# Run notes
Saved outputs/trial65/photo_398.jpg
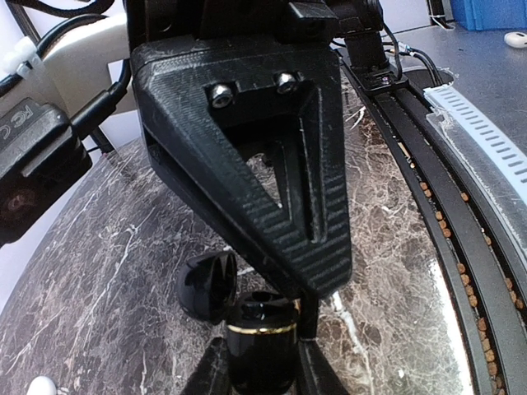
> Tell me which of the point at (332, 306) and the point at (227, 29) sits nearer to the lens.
The point at (227, 29)
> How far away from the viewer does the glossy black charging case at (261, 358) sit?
0.069 meters
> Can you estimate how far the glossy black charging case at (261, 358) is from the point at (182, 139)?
0.062 meters
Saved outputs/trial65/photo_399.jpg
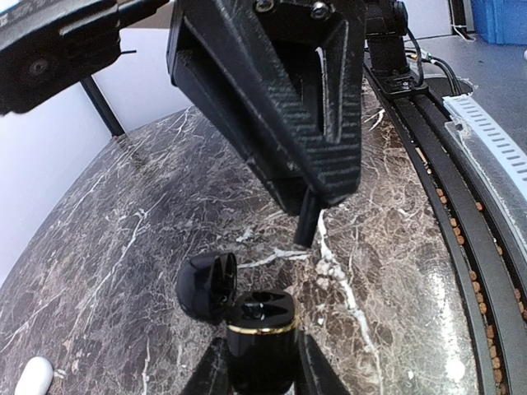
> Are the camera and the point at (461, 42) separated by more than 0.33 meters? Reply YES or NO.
YES
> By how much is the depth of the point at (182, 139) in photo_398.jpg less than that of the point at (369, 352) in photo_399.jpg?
0.077 meters
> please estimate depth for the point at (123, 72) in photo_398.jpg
0.088 meters
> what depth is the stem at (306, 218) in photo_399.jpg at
0.084 meters
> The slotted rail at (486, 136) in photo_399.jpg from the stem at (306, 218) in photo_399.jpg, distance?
0.285 meters
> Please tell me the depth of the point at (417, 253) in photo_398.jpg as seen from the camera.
0.178 meters
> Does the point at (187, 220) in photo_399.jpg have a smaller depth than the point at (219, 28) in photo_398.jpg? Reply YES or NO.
NO
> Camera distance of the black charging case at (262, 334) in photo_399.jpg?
0.069 meters
